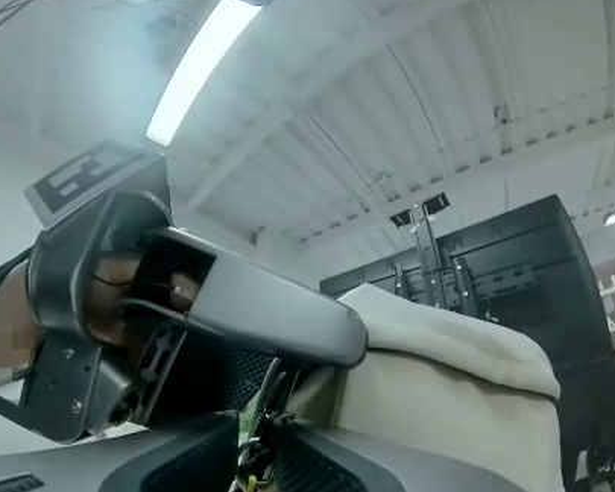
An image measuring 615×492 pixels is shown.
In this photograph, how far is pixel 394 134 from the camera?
1.993 m

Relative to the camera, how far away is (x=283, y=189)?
251.9 cm

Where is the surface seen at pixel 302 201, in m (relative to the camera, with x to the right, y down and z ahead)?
(-0.046, -0.512, 2.680)

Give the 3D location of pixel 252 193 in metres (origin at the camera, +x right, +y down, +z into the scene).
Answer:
(-0.592, -0.598, 2.547)

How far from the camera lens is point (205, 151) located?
204.3 cm

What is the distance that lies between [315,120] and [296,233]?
1554mm

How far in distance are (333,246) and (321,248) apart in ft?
0.859

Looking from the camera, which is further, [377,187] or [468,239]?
[377,187]

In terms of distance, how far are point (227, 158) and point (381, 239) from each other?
2.242m

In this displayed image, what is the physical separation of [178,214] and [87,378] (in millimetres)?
2571

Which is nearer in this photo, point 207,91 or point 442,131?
point 207,91

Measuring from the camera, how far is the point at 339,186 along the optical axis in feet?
8.219

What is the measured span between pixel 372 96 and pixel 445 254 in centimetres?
142.7

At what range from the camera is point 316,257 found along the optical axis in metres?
3.610

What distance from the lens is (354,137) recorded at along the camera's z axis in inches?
80.05

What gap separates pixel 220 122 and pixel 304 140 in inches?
28.92

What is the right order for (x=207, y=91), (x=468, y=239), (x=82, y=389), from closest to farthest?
(x=82, y=389)
(x=468, y=239)
(x=207, y=91)

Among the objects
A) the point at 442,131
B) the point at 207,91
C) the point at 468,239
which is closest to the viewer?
the point at 468,239

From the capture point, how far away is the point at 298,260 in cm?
323.2

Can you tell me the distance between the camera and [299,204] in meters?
2.722

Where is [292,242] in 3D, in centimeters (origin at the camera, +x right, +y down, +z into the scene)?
(-21.1, -5.7, 329.2)

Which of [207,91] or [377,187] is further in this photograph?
[377,187]

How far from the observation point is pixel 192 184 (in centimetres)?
233.3
